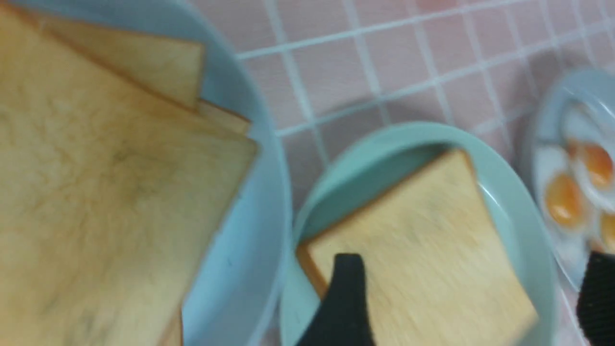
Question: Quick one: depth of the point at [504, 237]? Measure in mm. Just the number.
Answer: 274

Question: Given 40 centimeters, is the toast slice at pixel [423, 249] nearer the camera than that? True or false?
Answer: True.

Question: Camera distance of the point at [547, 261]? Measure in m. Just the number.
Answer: 0.268

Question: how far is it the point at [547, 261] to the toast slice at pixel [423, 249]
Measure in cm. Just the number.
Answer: 10.1

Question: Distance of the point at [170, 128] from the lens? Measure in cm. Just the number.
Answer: 13.5

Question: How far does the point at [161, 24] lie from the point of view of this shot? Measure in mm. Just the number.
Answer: 166

